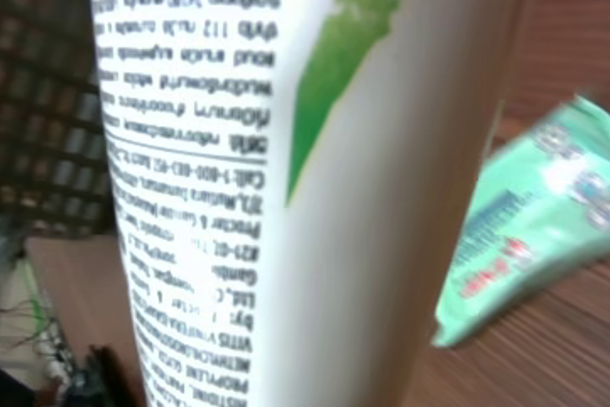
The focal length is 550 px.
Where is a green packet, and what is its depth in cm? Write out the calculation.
Position in the image: (578, 195)
Opposite edges: (509, 144), (570, 269)
Span in pixels = √((570 - 509)² + (269 - 144)²) = 139 px
Real span ≈ 6.7 cm
Distance = focal length × real span / span in pixels = 550 × 6.7 / 139 = 26.5 cm
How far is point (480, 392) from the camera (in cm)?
28.9
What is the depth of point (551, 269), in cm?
25.8
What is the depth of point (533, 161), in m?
0.262
